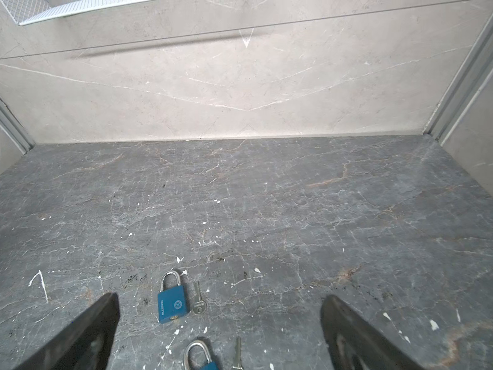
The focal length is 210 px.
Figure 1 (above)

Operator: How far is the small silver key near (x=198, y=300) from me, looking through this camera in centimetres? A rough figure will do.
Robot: around 28 centimetres
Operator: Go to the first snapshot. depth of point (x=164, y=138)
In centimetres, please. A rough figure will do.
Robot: around 60 centimetres
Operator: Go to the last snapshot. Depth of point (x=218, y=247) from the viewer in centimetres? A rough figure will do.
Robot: around 34 centimetres
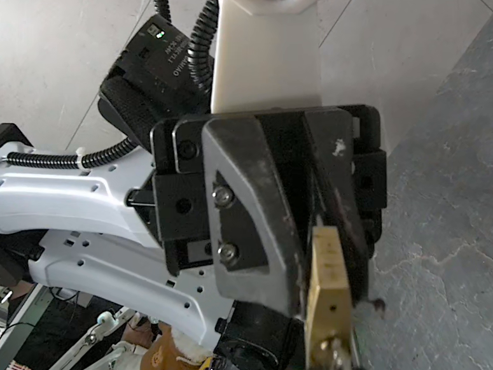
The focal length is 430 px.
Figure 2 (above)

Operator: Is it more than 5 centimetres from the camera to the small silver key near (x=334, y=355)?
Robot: yep
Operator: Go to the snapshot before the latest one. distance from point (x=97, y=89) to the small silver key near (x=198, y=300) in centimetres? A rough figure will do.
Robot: around 57 centimetres
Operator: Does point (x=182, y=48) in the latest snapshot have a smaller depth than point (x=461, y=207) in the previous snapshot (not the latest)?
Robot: yep
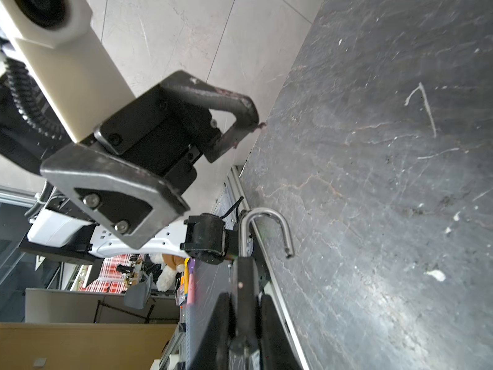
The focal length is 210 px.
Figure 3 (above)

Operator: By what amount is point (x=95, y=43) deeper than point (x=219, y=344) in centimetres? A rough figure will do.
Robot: around 6 centimetres
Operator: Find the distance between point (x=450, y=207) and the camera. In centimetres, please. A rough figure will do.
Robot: around 19 centimetres
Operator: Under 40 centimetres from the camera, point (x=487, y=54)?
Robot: yep
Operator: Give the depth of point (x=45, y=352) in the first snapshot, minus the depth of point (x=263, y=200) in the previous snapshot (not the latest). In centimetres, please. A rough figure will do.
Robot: -8 centimetres
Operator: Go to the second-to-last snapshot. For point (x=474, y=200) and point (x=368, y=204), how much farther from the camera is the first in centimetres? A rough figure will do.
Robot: around 21 centimetres
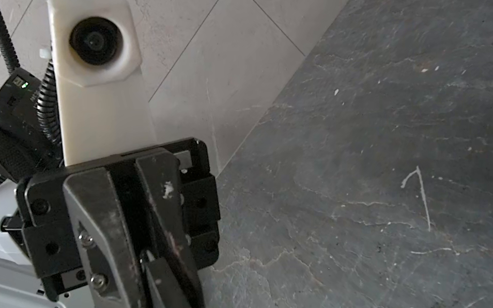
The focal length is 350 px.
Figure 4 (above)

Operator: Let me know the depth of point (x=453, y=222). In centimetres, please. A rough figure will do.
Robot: around 32 centimetres
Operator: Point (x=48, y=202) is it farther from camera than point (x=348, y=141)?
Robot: nope
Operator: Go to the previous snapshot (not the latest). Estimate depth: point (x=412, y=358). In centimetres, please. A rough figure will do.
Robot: around 19 centimetres
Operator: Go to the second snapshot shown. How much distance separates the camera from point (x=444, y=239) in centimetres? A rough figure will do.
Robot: around 43 centimetres
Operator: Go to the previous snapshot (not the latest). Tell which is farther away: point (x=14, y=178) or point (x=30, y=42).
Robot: point (x=14, y=178)
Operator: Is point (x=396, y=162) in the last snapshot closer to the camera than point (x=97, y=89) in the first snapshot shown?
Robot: yep
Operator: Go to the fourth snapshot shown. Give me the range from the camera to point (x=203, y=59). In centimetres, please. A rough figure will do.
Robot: around 69 centimetres
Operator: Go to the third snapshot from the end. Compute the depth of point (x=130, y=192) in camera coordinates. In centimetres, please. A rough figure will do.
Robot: around 34 centimetres
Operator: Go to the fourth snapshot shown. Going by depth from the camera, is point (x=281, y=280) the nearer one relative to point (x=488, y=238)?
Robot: nope
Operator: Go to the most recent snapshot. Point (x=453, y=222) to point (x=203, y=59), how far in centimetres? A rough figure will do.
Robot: around 51 centimetres
